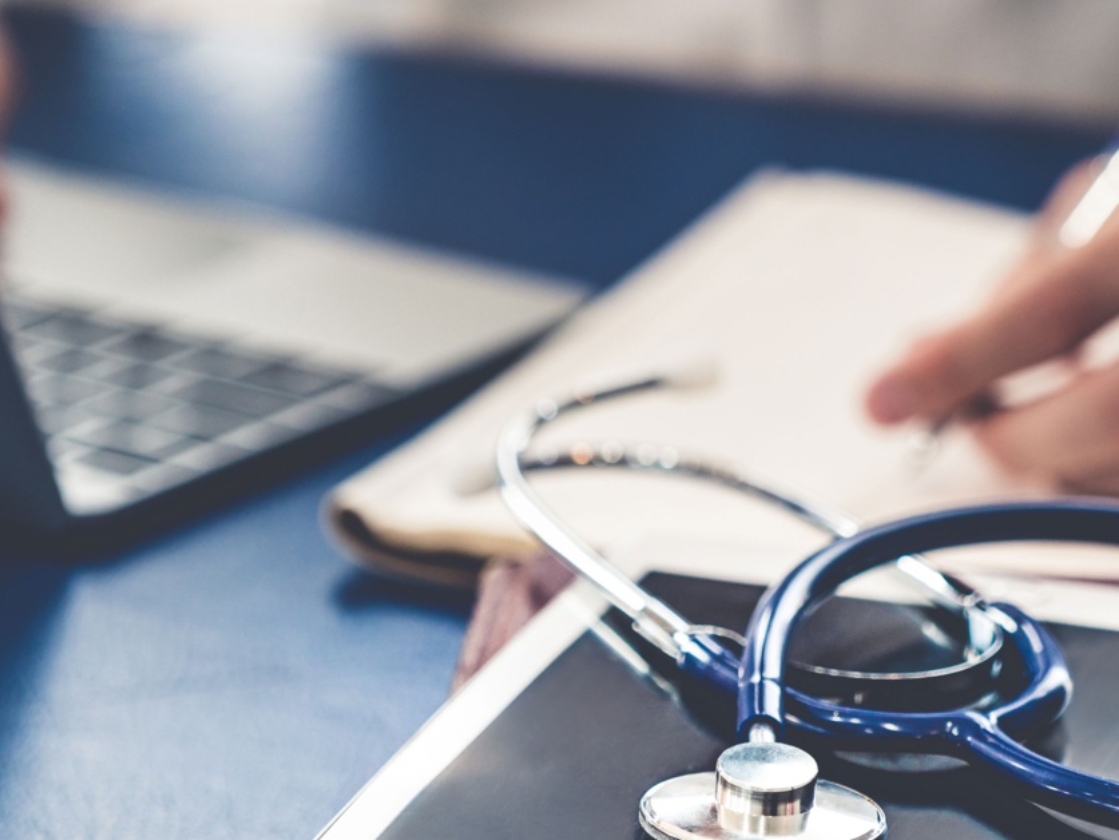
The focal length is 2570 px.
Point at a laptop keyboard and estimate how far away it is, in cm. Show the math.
Position in the image: (165, 397)
Edges: (27, 389), (385, 401)
Apparent span = √((385 - 27)² + (401 - 389)²) = 358 px
Actual span ≈ 8.9 cm
Distance from the camera = focal length × actual span / apparent span = 2570 × 8.9 / 358 = 63.9 cm
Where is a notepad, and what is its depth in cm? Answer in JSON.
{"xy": [802, 397], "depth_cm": 62.0}
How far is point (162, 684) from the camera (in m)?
0.515
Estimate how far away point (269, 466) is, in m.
0.605
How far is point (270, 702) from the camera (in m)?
0.509
